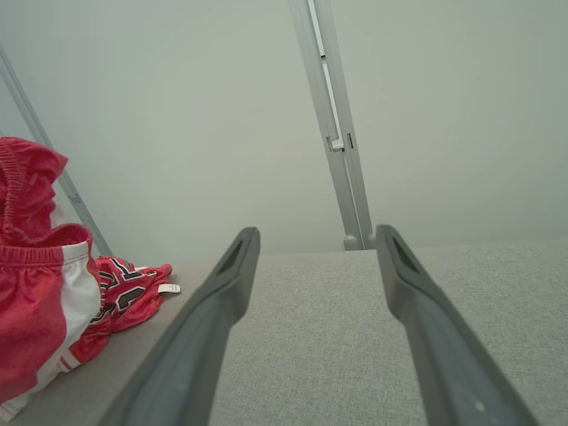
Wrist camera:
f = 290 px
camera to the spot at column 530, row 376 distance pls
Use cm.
19.8cm
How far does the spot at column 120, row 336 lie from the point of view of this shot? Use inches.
16.5in
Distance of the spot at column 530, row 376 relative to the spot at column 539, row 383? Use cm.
0.7cm
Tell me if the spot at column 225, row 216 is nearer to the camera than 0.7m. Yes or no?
no
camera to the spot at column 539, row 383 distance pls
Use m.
0.191m
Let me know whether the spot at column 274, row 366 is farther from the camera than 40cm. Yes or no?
no
